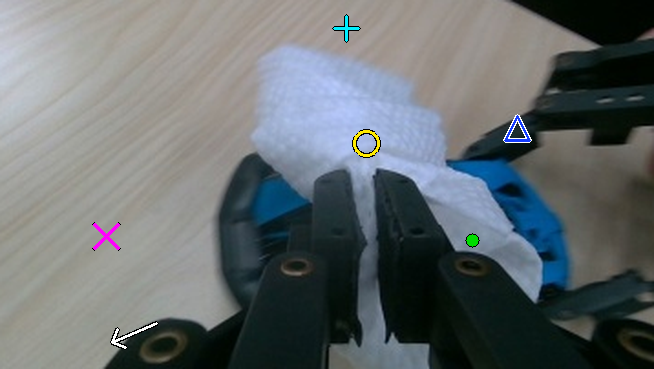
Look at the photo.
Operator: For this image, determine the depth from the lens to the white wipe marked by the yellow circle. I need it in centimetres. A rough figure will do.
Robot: 10 centimetres
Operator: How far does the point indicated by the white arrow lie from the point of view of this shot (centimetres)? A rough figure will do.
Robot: 13 centimetres
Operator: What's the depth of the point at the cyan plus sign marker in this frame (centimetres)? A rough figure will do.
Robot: 25 centimetres
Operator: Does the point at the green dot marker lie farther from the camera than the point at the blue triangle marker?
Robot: nope
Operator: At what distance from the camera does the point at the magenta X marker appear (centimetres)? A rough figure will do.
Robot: 15 centimetres
